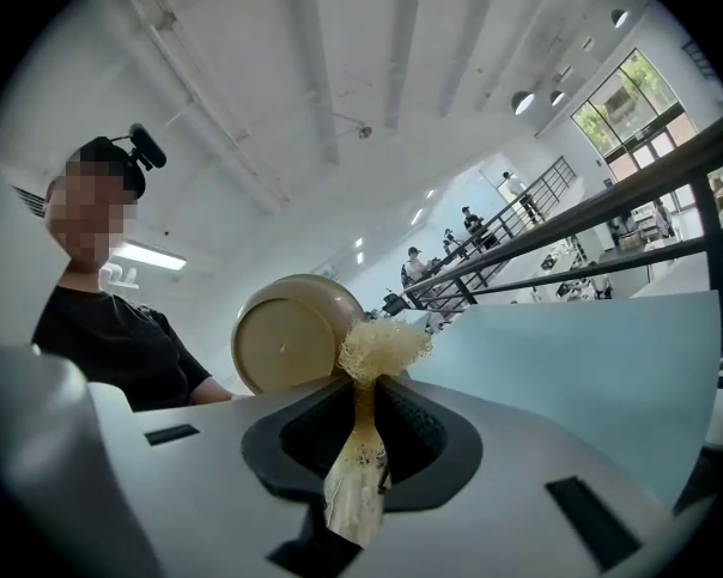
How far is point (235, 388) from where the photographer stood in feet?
9.194

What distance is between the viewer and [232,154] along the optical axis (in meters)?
1.480

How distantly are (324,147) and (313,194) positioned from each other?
0.836 metres

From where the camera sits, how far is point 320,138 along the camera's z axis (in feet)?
7.400

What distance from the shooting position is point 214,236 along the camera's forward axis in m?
2.376

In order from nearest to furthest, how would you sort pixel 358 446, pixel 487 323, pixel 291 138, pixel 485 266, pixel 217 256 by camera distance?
1. pixel 358 446
2. pixel 487 323
3. pixel 485 266
4. pixel 291 138
5. pixel 217 256

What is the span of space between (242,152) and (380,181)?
233.6 cm

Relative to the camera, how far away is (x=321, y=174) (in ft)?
9.619

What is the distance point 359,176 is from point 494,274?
3206 millimetres

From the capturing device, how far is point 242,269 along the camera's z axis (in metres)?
2.866

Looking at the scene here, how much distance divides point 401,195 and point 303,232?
1.926m

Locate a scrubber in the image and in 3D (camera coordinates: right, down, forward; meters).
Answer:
(378, 347), at (0.010, 0.035, 0.103)

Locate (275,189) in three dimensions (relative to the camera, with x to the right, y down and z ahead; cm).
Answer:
(-132.7, -153.3, 241.8)

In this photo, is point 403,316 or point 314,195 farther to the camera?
point 314,195

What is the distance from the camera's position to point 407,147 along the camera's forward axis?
10.008ft

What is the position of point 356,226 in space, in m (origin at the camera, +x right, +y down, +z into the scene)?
(-0.096, -1.092, 3.044)

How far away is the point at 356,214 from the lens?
9.973 ft
